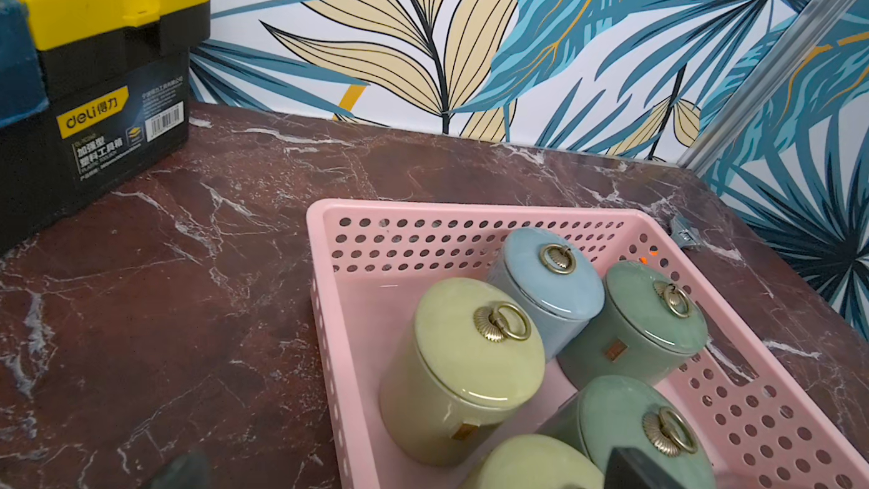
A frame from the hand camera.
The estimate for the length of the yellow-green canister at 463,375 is 4 inches.
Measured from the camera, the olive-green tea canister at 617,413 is 9 inches away.
